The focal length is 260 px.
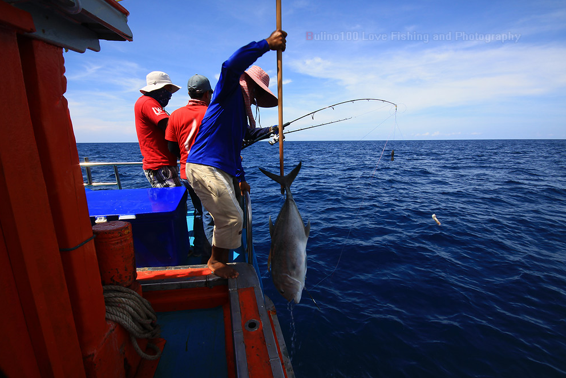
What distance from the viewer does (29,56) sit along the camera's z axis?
1165mm

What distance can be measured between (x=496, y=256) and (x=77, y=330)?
8012mm

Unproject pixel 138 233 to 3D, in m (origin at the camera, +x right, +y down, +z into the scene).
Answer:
(-1.74, 0.53, 3.15)

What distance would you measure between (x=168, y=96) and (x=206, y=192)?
227cm

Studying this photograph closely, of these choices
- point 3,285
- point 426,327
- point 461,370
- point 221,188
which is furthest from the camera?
point 426,327

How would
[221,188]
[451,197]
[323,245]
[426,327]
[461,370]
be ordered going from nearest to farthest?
[221,188] < [461,370] < [426,327] < [323,245] < [451,197]

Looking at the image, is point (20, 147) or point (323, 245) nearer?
point (20, 147)

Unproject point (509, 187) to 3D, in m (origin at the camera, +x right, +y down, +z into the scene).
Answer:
(11.77, -0.08, 13.64)

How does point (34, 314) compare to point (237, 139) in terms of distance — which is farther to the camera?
point (237, 139)

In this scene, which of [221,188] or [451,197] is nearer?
[221,188]

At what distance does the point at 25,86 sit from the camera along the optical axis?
3.91 ft

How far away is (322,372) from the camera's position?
11.5ft

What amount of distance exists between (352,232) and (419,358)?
4219 millimetres

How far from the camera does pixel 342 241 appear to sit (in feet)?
23.5

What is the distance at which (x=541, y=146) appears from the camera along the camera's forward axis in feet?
222

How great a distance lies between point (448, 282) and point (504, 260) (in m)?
2.00

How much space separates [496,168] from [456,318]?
2259cm

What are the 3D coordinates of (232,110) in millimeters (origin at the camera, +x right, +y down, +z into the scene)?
(-514, -798, 2665)

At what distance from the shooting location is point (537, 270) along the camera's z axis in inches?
224

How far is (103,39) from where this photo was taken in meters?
1.63

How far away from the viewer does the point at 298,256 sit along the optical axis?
2494mm

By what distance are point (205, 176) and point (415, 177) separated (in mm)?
17266

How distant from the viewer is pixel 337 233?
7785mm
